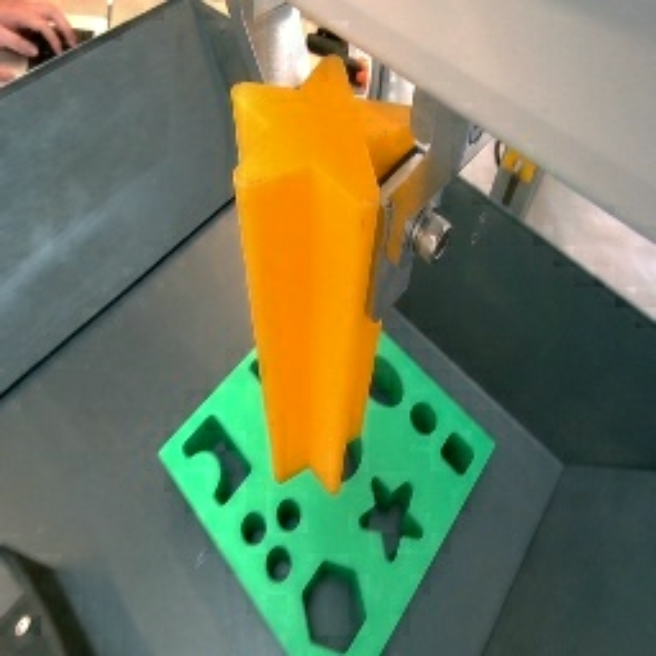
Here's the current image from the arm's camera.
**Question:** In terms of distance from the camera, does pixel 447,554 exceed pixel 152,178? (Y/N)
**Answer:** N.

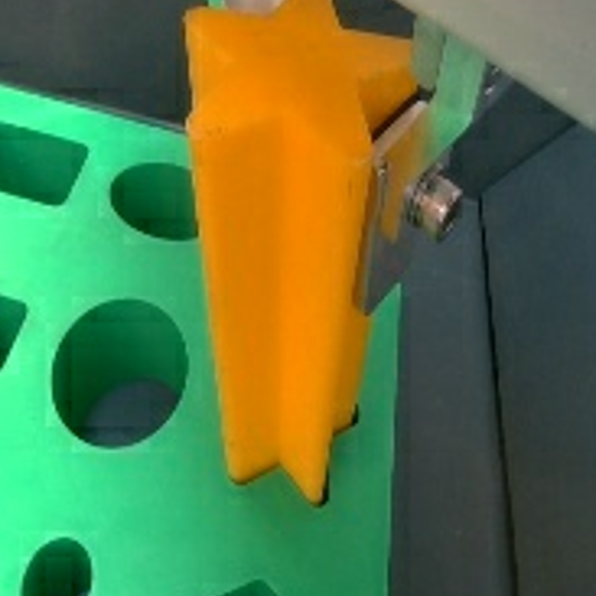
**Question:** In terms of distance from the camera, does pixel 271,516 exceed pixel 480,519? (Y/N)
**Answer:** N.

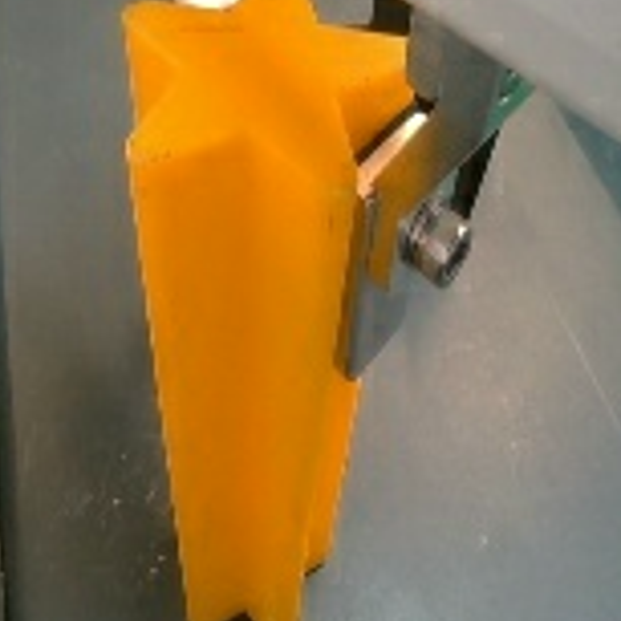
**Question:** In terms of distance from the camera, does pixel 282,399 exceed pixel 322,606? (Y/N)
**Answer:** N.

